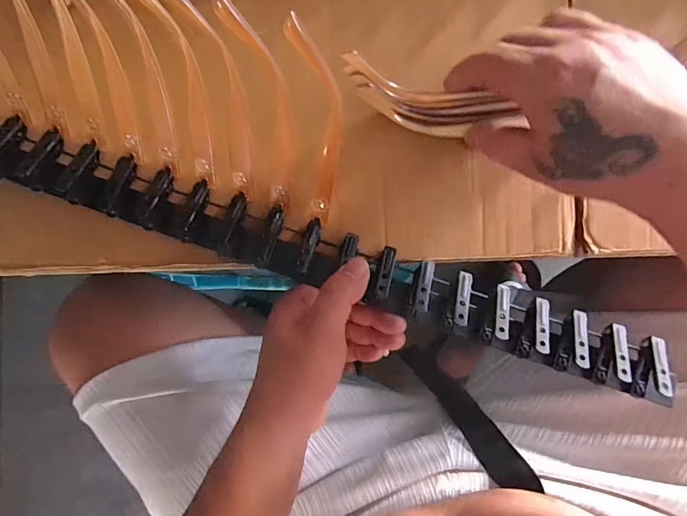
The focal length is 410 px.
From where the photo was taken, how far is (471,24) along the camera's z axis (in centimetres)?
31.2

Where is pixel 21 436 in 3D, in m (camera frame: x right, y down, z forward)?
(-0.557, 0.309, 0.670)

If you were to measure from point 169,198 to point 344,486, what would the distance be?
0.903 feet

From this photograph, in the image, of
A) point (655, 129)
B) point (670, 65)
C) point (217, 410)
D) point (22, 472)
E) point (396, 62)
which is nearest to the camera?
point (655, 129)

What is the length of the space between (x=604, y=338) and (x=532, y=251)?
0.256 ft

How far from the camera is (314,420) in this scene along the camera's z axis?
26.6cm

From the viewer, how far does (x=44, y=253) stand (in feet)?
0.961

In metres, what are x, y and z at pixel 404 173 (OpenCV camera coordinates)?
(0.044, -0.061, 0.308)

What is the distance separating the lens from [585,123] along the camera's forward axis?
21.9cm

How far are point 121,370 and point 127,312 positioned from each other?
2.64 inches

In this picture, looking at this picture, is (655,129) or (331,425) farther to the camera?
(331,425)

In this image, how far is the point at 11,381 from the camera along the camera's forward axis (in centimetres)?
66.3

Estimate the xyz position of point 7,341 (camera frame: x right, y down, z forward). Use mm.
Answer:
(-575, 144, 668)

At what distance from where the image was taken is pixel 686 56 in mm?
315

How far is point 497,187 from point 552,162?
0.228 ft

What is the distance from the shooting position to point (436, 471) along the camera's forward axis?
33.5 centimetres

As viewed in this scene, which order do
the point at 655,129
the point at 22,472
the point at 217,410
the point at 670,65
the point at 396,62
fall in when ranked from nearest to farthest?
the point at 655,129, the point at 670,65, the point at 396,62, the point at 217,410, the point at 22,472

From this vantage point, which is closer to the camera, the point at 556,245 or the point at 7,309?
the point at 556,245

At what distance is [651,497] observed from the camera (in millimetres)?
338

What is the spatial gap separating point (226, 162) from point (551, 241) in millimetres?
240

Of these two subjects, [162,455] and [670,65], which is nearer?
[670,65]

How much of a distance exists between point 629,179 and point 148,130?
285 mm

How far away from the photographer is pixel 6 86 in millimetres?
274
